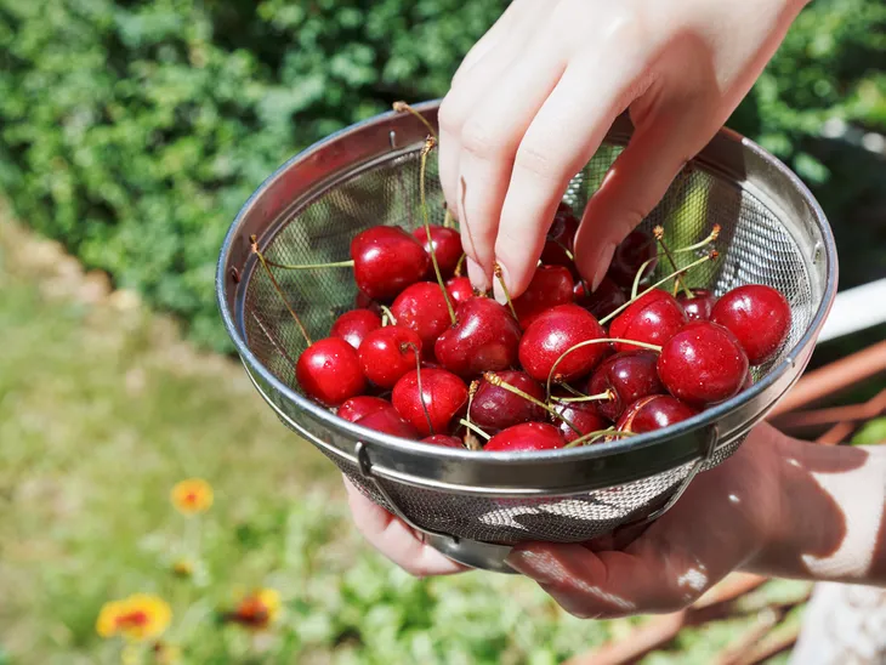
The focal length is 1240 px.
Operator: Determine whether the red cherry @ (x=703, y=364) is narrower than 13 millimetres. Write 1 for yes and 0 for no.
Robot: 0
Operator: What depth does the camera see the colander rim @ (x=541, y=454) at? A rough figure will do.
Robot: 30 centimetres.
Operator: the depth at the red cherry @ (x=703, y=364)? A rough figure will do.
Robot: 34 centimetres or so.
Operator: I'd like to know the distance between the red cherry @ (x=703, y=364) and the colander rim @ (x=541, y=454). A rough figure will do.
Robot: Close to 7 centimetres.
